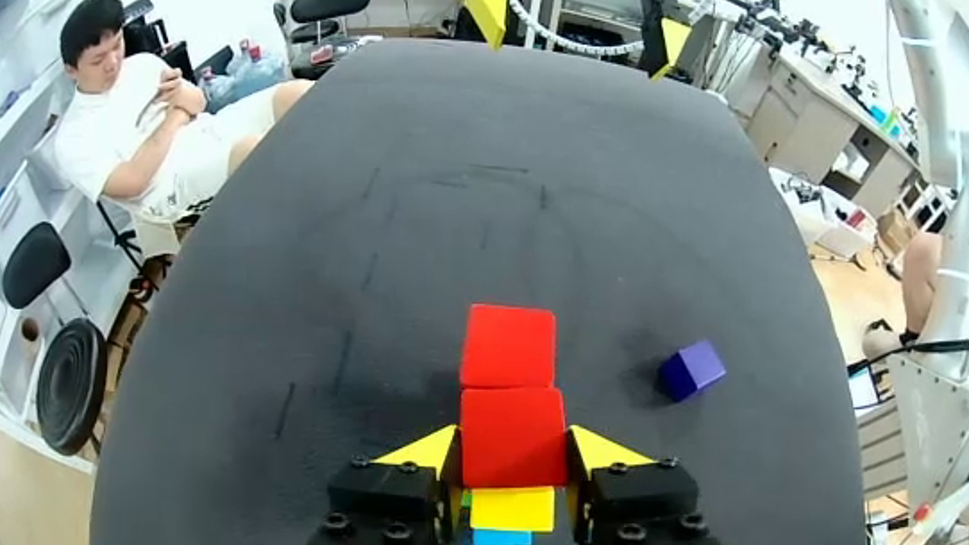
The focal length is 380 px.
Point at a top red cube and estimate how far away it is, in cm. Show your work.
Pixel: (508, 343)
Endpoints: (463, 345), (555, 345)
Size in pixels = 555 − 463 = 92 px
True size ≈ 3.1 cm
Distance from the camera = focal length × true size ÷ size in pixels = 380 × 3.1 ÷ 92 = 12.8 cm
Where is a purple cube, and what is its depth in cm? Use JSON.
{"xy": [692, 368], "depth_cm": 22.7}
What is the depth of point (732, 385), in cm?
25.6
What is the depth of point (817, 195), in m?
1.50
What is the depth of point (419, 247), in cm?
29.5
